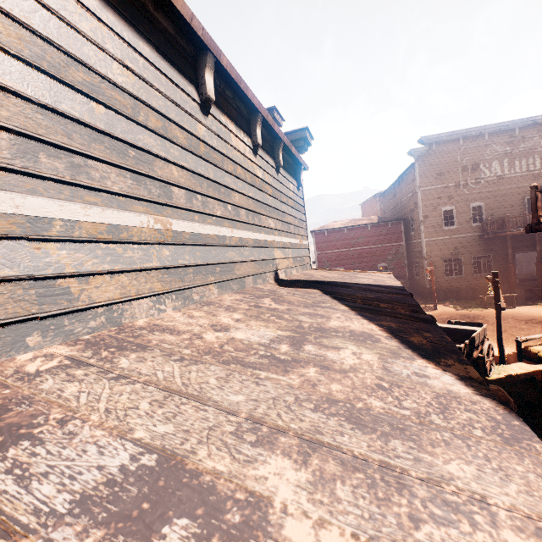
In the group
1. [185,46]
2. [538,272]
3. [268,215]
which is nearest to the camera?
[185,46]

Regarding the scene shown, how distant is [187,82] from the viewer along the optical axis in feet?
9.76

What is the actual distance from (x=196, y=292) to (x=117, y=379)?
1.55 meters

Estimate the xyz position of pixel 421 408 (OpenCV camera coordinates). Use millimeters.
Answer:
(692, 634, 1248)

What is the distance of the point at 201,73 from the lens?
10.3 feet

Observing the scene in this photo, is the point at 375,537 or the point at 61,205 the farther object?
the point at 61,205

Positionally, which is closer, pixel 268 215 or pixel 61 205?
pixel 61 205

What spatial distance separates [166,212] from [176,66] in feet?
5.32

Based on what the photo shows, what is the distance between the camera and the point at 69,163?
5.54ft

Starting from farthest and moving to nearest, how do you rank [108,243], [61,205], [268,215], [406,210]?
[406,210] > [268,215] > [108,243] > [61,205]

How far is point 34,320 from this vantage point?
4.75 ft

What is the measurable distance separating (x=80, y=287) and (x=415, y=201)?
2489 cm

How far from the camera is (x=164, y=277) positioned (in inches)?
93.2

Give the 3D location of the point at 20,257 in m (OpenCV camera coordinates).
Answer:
(-1.30, -0.07, 1.41)

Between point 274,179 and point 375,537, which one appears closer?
point 375,537

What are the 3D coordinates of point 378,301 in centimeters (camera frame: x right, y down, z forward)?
(155, 44, 388)

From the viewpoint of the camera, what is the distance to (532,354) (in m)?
9.65

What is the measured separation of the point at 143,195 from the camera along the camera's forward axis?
2219 mm

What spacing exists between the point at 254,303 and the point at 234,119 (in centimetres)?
279

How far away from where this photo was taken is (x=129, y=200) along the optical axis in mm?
2098

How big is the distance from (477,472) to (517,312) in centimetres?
2070

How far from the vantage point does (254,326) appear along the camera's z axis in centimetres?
223

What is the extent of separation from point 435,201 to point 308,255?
1854cm
